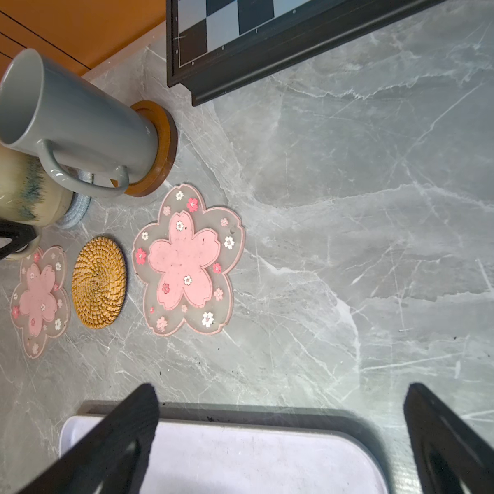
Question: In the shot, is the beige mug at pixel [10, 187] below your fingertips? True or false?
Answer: False

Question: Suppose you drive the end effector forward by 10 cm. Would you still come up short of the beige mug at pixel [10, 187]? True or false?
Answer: True

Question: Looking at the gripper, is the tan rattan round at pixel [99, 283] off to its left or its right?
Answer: Left

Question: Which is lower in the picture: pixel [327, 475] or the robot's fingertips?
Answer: Pixel [327, 475]

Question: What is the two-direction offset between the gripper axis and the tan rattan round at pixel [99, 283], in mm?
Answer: 231 mm to the left and 111 mm down

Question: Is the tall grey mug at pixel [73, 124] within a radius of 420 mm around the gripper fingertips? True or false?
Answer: True

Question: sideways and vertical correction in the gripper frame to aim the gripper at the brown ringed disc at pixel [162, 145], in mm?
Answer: 138 mm to the left and 38 mm up

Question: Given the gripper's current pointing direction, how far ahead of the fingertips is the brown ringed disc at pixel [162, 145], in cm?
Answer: 26.4 cm

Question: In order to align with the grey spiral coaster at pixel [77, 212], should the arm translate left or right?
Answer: Left

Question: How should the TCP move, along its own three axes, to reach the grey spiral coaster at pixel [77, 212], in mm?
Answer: 283 mm to the left, 49 mm down and 292 mm forward

